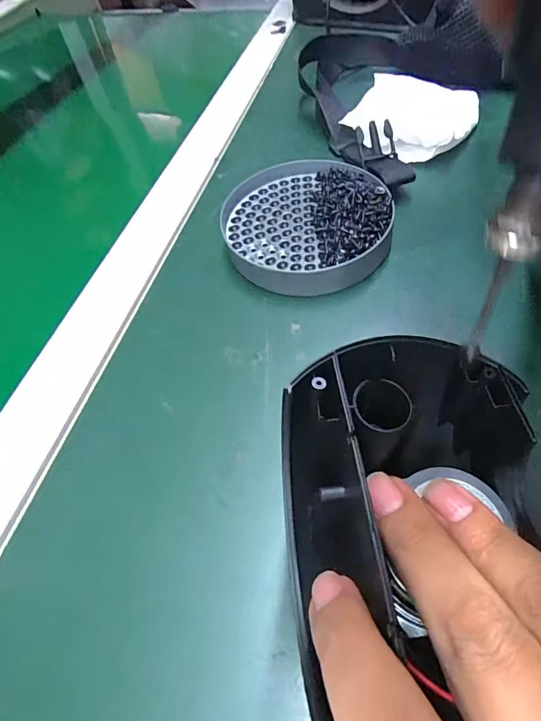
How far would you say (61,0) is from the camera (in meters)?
0.724

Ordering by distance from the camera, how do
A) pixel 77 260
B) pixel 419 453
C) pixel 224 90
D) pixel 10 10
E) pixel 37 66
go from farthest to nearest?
pixel 77 260
pixel 37 66
pixel 10 10
pixel 224 90
pixel 419 453

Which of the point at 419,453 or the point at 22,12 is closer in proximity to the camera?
the point at 419,453

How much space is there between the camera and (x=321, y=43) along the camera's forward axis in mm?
381

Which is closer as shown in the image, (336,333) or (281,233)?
(336,333)

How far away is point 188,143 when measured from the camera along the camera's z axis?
38.1cm

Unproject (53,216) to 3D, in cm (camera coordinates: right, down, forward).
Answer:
(-46.9, -32.5, 101.9)

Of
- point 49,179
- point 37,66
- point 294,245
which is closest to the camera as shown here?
point 294,245

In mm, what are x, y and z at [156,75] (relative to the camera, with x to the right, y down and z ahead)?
(-222, -590, 904)

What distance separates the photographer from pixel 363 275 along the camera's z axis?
255 mm

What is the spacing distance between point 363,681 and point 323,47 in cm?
47.0

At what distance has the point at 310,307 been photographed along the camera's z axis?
0.822ft

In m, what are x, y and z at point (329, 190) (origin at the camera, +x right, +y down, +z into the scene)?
(0.044, -0.119, 0.284)

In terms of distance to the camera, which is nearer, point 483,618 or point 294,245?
point 483,618

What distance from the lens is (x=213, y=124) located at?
15.71 inches

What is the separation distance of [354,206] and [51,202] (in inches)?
36.74

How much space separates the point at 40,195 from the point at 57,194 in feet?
0.102

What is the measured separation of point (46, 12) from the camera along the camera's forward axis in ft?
2.346

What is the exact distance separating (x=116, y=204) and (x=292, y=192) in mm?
884

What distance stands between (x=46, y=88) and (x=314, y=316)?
839 mm

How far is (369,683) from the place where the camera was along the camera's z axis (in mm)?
83

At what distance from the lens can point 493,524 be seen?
0.113m

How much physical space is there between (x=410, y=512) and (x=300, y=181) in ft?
0.850
